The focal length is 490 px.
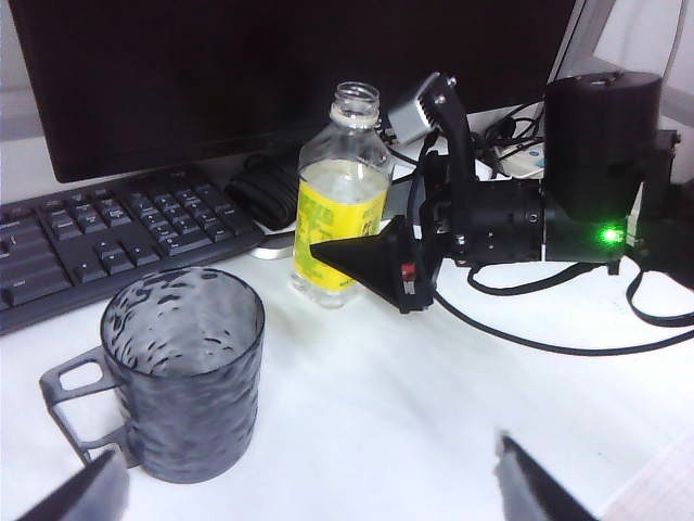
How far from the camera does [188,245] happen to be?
0.395 m

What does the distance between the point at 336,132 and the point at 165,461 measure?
0.220 m

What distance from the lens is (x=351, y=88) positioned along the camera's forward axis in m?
0.321

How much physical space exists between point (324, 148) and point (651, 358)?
32.0 centimetres

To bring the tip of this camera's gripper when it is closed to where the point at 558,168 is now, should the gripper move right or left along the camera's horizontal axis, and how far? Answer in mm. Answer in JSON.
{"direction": "right", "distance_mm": 125}

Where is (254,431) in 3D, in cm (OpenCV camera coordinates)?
(-6.3, 10.5, 30.6)

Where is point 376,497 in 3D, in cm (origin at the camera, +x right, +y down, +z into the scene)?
(1.2, 13.7, 28.6)

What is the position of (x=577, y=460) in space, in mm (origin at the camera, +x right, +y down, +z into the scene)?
(146, 131, 326)

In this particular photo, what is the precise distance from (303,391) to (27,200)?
0.281 m

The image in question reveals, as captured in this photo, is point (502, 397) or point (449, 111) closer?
point (449, 111)

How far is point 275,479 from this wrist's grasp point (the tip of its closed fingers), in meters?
0.214

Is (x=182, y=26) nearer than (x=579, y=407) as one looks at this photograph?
Yes

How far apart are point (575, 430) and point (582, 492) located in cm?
4.5

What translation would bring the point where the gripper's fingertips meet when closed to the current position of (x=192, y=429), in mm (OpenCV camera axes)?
(-72, 45, 151)

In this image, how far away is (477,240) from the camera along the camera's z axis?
12.16 inches

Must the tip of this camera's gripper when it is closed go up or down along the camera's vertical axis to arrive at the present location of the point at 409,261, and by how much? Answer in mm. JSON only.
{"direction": "up", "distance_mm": 38}

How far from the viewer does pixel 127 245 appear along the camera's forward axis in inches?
15.05

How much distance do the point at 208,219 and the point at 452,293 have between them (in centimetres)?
22.2

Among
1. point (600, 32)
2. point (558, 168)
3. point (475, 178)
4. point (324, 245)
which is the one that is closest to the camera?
point (558, 168)

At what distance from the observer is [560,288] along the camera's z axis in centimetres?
46.8

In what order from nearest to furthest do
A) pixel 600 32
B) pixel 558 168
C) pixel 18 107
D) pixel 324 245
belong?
pixel 558 168 → pixel 324 245 → pixel 18 107 → pixel 600 32

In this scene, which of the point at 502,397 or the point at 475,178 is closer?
the point at 475,178

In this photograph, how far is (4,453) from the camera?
27.1cm

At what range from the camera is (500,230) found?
304 mm

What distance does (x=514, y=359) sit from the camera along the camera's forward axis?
38.7 cm

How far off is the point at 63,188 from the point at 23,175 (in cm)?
3.3

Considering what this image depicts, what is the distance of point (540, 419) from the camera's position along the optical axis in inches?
13.68
